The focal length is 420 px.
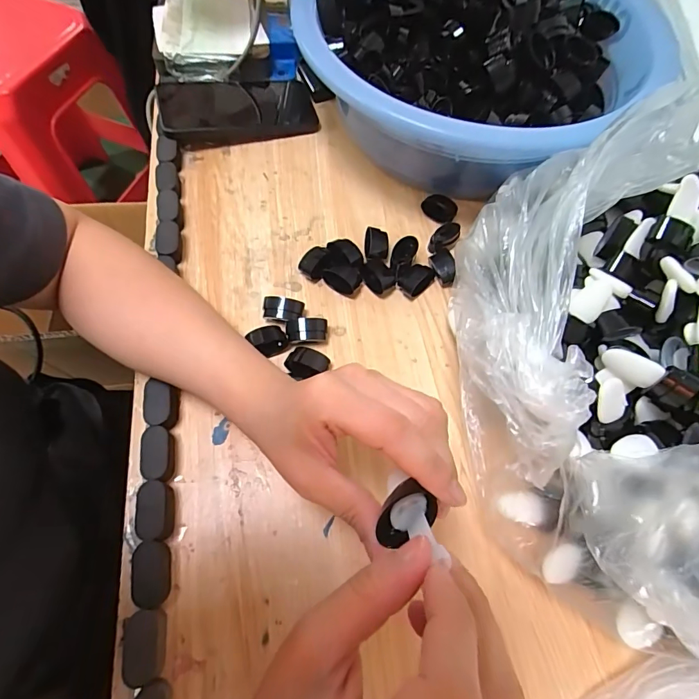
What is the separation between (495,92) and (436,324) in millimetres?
245

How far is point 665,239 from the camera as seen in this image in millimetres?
312

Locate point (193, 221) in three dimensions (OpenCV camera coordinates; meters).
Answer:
(-0.151, -0.123, 0.406)

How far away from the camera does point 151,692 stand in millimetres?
234

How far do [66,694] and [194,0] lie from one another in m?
0.681

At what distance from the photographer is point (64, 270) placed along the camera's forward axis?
28.2 cm

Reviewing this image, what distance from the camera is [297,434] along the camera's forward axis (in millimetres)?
205

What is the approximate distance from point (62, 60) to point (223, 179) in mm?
698

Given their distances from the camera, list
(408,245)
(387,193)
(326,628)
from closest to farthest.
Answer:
(326,628) < (408,245) < (387,193)

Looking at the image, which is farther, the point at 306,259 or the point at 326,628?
the point at 306,259

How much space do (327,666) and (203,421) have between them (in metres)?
0.213

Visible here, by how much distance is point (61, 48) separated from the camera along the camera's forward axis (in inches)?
33.19

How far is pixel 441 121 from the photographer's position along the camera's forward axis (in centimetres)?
32.2

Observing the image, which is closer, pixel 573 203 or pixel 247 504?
pixel 573 203

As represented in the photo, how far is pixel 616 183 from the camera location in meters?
0.281

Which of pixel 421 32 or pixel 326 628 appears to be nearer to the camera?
pixel 326 628

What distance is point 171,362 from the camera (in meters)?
0.264

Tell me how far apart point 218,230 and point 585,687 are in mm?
442

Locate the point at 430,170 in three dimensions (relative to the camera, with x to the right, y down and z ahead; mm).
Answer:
(78, -174, 410)

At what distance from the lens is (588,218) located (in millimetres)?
285

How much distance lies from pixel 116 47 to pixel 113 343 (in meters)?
0.765

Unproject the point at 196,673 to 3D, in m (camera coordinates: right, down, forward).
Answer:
(-0.091, 0.194, 0.252)

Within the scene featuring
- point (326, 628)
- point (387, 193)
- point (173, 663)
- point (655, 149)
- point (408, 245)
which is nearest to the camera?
point (326, 628)
